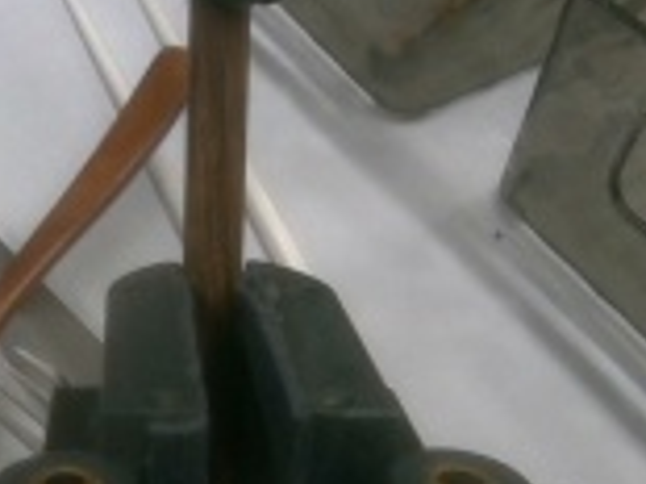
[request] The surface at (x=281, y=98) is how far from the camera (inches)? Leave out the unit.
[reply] 12.1
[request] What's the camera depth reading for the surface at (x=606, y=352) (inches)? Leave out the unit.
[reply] 10.1
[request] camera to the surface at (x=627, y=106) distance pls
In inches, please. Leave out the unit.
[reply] 9.1
